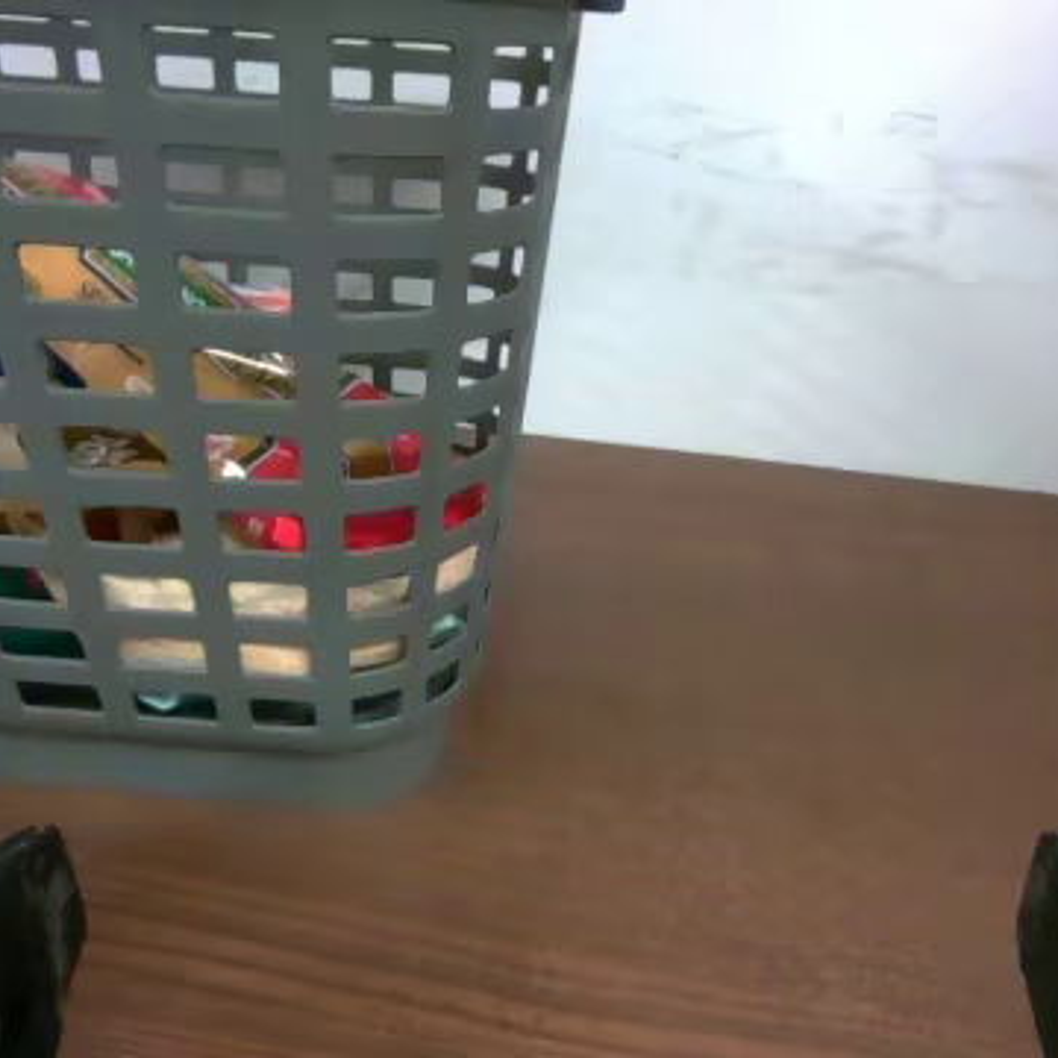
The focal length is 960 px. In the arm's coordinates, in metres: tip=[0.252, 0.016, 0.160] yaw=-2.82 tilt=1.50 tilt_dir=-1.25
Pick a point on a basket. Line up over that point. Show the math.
Basket: at (16, 556)
Where the gripper would land: below the image
Gap right in the image ≈ -0.145 m
Gap up in the image ≈ 0.158 m
Image right, in the arm's axes = (cos(yaw), sin(yaw)) = (cos(-2.82), sin(-2.82)) = (-0.949, -0.316)
Image up, in the arm's axes = (-sin(yaw), cos(yaw)) = (0.316, -0.949)
Move = gap right · image right + gap up · image up = -0.145 · (-0.949, -0.316) + 0.158 · (0.316, -0.949) = (0.188, -0.104) m
Goal = tip + move = (0.252, 0.016) + (0.188, -0.104) = (0.440, -0.088) m
Distance to move = √(0.188² + (-0.104)²) = 0.215 m
Lined up before moving (within 0.02 m)? 0.215 ≥ 0.02, so no
